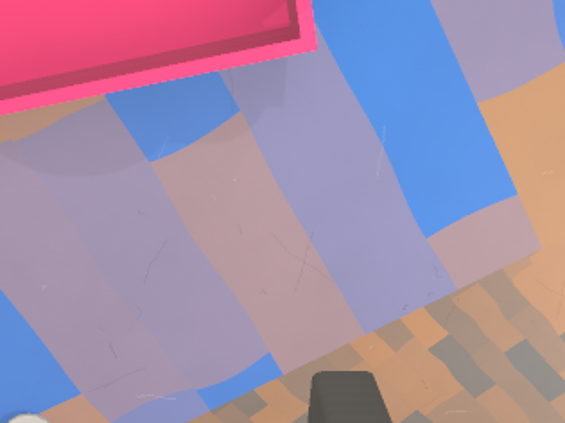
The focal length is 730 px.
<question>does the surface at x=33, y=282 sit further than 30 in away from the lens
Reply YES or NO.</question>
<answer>NO</answer>
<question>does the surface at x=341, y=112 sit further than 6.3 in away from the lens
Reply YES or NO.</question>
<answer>YES</answer>
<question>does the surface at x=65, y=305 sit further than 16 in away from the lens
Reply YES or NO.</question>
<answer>NO</answer>
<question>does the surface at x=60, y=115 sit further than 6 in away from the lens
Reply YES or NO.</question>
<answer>YES</answer>
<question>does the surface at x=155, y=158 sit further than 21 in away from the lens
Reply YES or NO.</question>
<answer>NO</answer>
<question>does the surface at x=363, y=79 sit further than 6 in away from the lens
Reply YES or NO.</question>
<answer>YES</answer>
